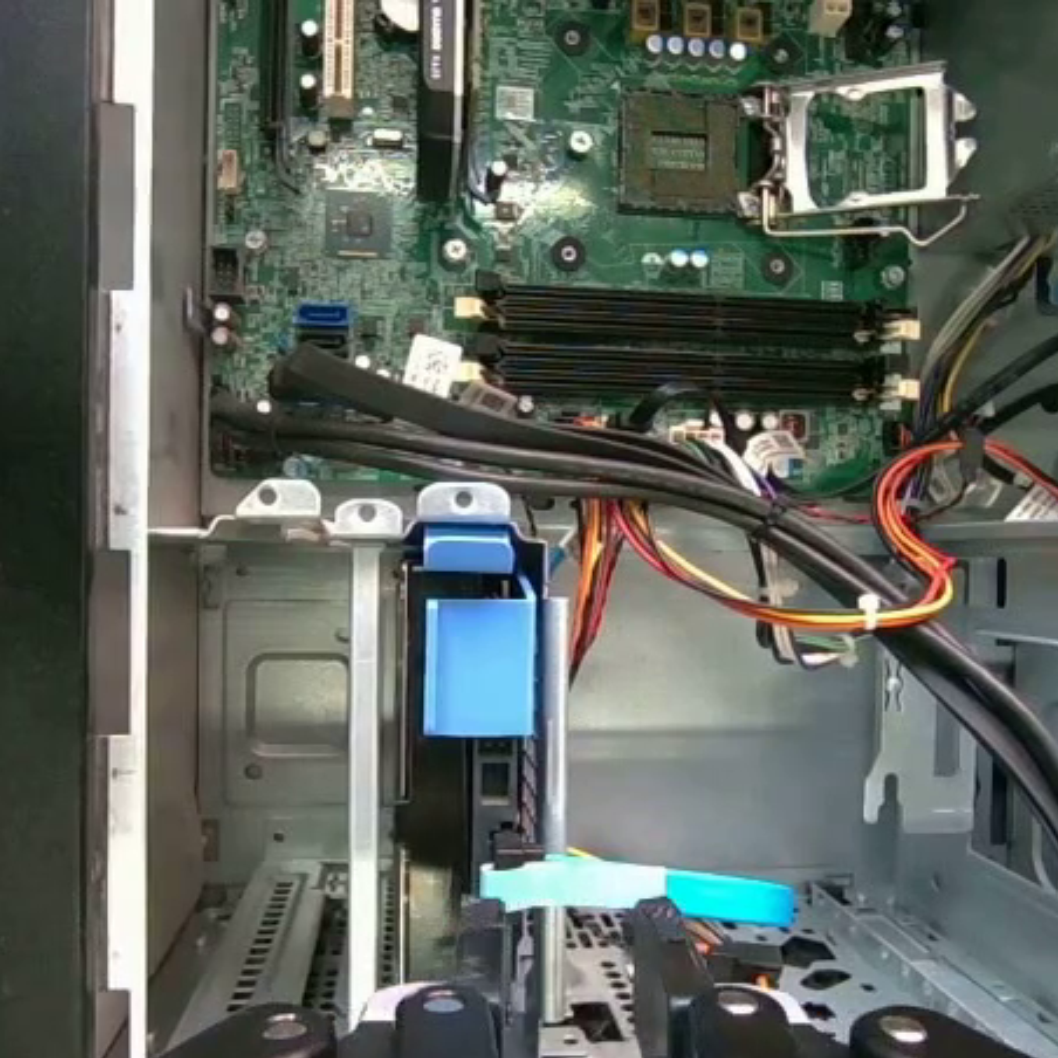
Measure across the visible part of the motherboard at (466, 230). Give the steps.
Real size ≈ 24.2 cm
Edge pixels: (212, 223), (904, 244)
Size in pixels = sqrt((904 - 212)^2 + (244 - 223)^2) = 692 px
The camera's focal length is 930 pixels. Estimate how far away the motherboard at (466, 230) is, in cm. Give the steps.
Depth = focal length * real size / size in pixels = 930 * 24.2 / 692 = 32.5 cm
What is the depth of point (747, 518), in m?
0.27
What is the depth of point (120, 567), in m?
0.16
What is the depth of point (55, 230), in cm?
15.1
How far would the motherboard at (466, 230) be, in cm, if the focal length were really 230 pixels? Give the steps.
Depth = focal length * real size / size in pixels = 230 * 24.2 / 692 = 8.0 cm
